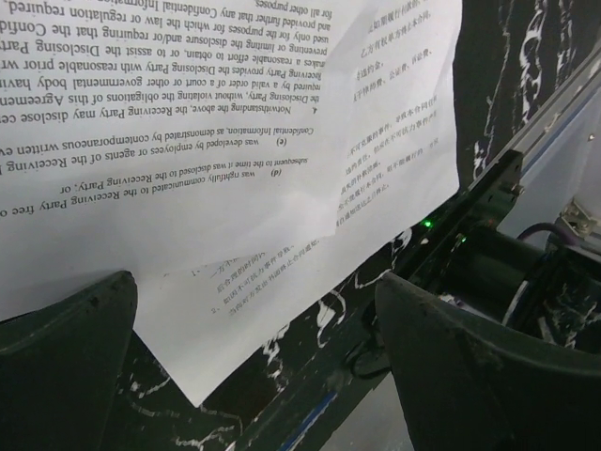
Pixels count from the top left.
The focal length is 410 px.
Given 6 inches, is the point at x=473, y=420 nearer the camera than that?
yes

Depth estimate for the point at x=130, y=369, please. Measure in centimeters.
16.1 centimeters

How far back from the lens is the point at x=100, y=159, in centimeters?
11.7 centimeters

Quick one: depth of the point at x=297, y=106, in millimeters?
165 millimeters

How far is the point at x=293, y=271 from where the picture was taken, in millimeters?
212 millimeters

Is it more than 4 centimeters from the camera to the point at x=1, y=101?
yes

